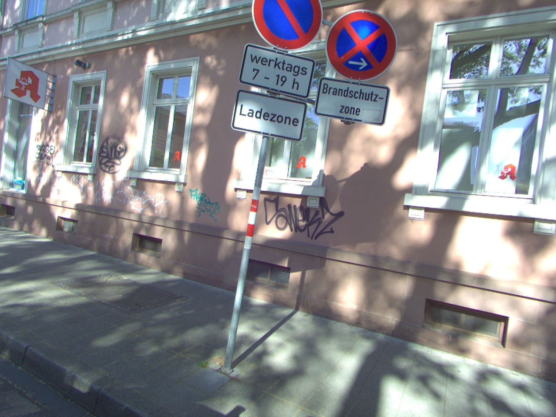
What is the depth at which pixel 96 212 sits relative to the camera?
266 inches

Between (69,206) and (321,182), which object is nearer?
(321,182)

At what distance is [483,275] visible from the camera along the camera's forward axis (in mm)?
3770

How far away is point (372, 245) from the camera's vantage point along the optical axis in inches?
172

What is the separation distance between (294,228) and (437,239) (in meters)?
1.80

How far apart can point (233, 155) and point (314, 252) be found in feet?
6.52

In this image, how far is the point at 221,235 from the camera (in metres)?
5.28

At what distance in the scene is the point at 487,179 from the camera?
4035 mm

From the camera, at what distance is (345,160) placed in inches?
180

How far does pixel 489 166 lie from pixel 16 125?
428 inches

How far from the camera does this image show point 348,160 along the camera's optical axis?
4.57 meters

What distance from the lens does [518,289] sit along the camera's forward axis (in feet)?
11.7

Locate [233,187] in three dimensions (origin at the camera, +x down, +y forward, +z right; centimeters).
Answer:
(-32, 534, -70)

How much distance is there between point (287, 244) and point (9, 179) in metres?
8.65

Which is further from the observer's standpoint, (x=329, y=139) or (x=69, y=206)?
(x=69, y=206)

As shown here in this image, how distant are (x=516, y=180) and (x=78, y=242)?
296 inches

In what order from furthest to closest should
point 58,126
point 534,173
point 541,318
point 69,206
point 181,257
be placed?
point 58,126
point 69,206
point 181,257
point 534,173
point 541,318

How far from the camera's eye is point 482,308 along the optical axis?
372 centimetres

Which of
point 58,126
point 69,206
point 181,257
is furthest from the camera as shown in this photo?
point 58,126

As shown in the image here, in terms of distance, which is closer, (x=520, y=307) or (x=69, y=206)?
(x=520, y=307)

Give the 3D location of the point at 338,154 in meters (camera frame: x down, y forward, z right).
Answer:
(-0.69, 4.65, 0.80)

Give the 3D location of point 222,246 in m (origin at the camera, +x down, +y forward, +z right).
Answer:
(0.58, 5.30, -0.87)

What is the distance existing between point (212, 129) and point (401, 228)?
3.30 meters
